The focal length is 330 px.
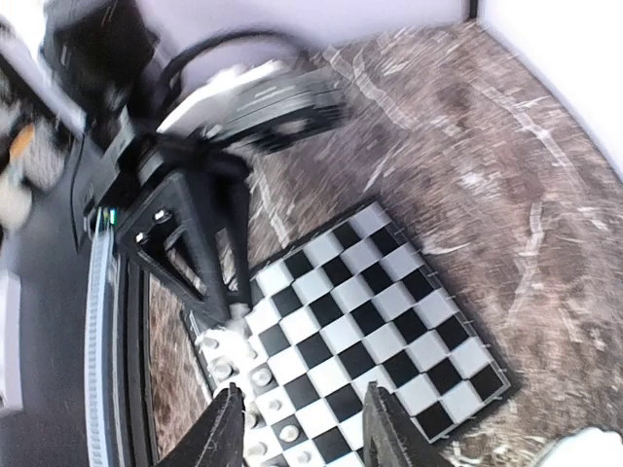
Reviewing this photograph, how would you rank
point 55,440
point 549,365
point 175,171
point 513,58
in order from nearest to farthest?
point 175,171
point 549,365
point 55,440
point 513,58

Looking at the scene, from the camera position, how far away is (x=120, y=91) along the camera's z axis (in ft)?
0.58

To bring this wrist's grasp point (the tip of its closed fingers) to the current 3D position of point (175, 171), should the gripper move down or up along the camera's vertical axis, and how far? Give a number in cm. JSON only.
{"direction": "up", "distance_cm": 8.2}

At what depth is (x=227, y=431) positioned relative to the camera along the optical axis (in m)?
0.08

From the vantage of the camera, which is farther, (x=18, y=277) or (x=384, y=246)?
(x=18, y=277)

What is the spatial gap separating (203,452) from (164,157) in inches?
5.09

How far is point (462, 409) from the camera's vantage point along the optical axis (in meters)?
0.26

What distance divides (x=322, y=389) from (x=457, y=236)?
0.748 ft

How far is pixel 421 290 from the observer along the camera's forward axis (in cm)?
33.0

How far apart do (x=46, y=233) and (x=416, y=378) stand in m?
0.71

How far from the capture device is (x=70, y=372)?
0.39 m

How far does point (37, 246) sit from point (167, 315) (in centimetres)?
41.1

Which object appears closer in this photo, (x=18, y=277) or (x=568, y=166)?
(x=568, y=166)

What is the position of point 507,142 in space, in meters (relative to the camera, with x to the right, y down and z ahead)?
(0.295, -0.132, 0.406)

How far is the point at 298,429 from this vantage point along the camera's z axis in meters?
0.29

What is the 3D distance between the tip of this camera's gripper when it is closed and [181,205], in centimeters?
10.8

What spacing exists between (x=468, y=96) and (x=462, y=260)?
11.27 inches

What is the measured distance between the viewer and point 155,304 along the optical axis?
16.42 inches

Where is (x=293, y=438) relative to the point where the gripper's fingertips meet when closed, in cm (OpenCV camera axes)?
(-0.9, 14.8, 19.2)

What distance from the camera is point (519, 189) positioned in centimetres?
37.0

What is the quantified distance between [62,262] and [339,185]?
0.51 metres

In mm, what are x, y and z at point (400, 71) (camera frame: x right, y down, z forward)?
(172, -285, 521)

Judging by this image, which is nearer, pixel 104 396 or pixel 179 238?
pixel 179 238

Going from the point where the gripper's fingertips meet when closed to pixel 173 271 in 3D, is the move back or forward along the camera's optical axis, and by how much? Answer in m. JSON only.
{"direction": "forward", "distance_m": 0.076}

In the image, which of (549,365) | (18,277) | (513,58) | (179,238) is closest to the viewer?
(179,238)

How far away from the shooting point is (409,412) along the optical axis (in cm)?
27.7

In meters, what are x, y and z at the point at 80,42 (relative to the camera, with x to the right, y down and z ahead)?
(-0.121, -0.105, 0.133)
